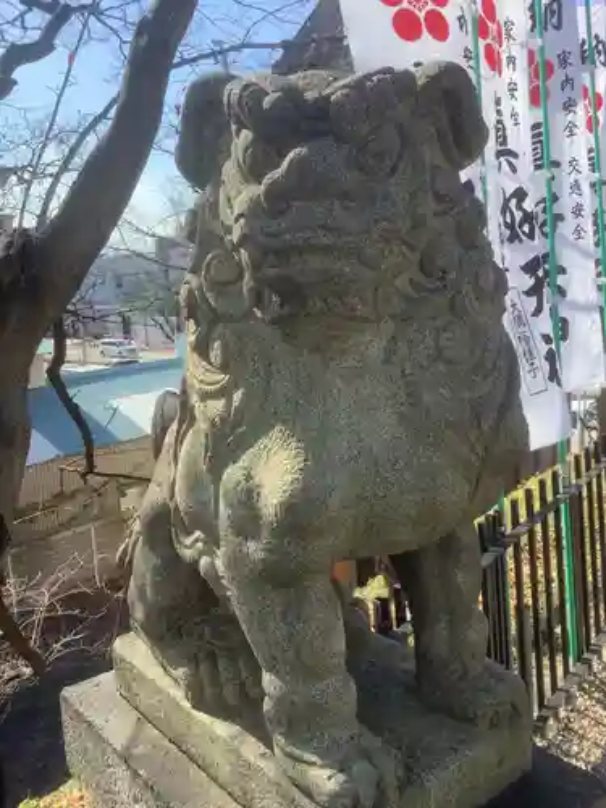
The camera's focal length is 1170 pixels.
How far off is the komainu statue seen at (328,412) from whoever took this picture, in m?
1.275

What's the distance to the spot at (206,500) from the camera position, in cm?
135.6

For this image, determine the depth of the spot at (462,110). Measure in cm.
126.4

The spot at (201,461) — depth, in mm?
1355

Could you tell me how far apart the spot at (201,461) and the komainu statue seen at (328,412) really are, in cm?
17.7

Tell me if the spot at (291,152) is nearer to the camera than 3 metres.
Yes

